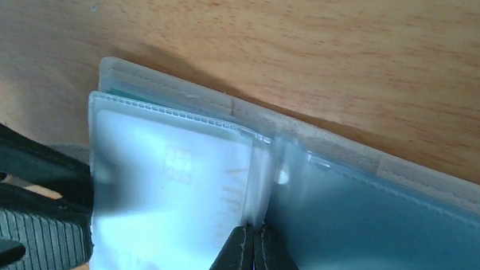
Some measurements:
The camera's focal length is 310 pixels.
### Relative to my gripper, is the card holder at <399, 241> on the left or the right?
right

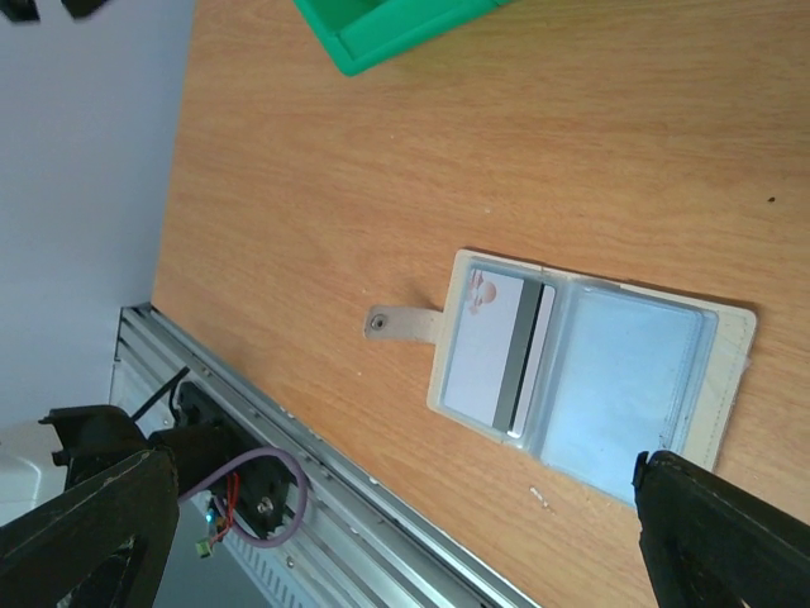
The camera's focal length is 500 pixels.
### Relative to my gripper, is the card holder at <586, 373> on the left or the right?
right

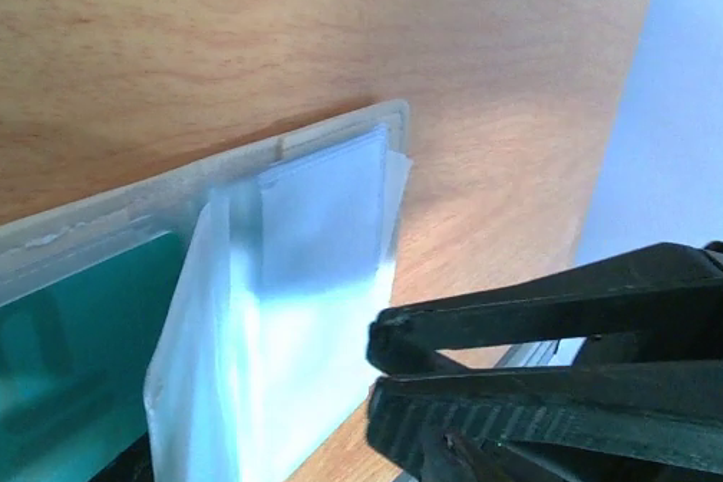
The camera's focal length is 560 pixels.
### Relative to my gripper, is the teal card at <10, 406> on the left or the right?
left

